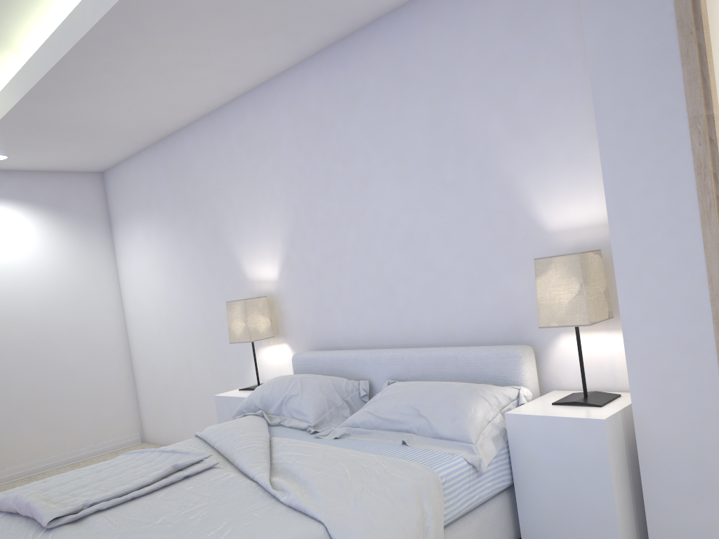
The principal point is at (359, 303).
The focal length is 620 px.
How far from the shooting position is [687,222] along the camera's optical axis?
6.52ft

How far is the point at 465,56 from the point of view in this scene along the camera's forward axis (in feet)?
9.29

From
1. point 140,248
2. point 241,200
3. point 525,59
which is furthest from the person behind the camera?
point 140,248

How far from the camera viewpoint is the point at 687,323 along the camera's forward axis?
2.03 metres

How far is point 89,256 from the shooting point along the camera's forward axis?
5.53m

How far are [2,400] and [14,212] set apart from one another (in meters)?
1.54

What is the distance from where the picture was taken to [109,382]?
18.3 feet

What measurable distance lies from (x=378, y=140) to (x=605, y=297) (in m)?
1.47

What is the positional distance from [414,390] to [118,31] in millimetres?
2148

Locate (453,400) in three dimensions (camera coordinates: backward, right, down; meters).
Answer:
(-2.55, 0.38, 0.40)

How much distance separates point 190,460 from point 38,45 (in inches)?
100

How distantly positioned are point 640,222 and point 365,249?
1.62 metres

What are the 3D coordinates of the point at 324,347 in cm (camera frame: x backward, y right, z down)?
(-378, -21, 27)

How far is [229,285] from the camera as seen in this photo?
4433 mm

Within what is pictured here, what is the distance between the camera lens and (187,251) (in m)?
4.78

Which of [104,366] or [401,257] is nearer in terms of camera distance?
[401,257]

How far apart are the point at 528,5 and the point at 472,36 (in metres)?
0.29

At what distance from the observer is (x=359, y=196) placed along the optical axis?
342cm

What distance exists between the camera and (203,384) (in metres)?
4.86

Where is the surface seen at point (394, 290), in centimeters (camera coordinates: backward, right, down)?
(-332, 19, -6)

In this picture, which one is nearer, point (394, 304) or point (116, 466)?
point (116, 466)

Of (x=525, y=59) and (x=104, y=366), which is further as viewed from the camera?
(x=104, y=366)

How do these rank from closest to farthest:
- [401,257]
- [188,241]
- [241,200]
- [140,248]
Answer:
[401,257] → [241,200] → [188,241] → [140,248]
